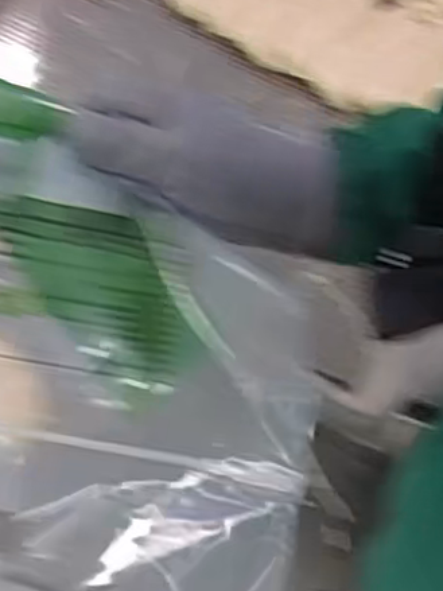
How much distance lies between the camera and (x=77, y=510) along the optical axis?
402 millimetres

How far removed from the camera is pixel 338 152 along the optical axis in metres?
0.391

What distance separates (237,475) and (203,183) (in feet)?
0.414

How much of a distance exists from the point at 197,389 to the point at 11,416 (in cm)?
8.3

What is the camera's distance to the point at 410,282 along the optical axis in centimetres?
39.4

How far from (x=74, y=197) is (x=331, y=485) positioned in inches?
11.14

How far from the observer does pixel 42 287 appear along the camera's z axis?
39.9cm

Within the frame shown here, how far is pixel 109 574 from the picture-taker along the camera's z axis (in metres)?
0.393

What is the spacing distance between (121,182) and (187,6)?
0.451 m

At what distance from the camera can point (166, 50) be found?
78.5 centimetres

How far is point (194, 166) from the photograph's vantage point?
386mm

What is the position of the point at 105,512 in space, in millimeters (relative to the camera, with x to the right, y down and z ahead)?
(-49, 91, 400)

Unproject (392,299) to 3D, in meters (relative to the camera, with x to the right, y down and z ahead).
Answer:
(0.078, 0.001, 0.398)

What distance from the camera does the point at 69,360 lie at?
40.2 cm

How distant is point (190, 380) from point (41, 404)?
68 millimetres

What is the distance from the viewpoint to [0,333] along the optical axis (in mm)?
403

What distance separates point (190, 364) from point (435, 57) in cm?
46.2

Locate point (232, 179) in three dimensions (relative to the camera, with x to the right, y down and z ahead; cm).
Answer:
(0.5, -5.3, 39.0)
